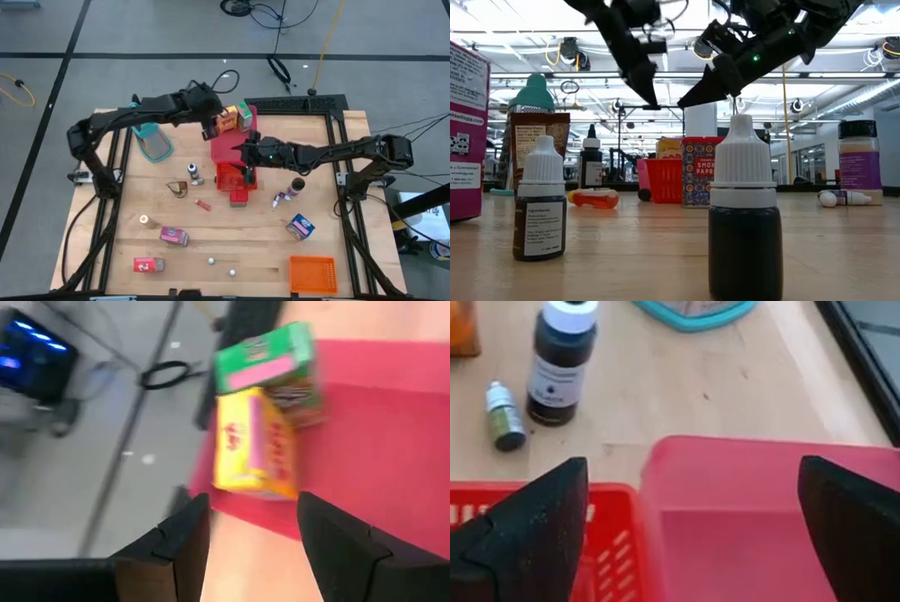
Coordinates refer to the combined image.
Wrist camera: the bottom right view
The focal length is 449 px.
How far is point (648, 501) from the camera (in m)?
0.215
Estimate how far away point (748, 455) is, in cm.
25.3
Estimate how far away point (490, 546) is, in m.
0.063
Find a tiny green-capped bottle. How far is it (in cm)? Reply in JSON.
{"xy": [500, 417], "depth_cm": 27.1}
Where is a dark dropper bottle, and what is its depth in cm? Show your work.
Location: (561, 350)
Endpoints: (533, 334), (593, 346)
Span in pixels = √((593 − 533)² + (346 − 334)²) = 61 px
Physical span ≈ 3.4 cm
Depth = focal length × physical span / span in pixels = 449 × 3.4 / 61 = 25.0 cm
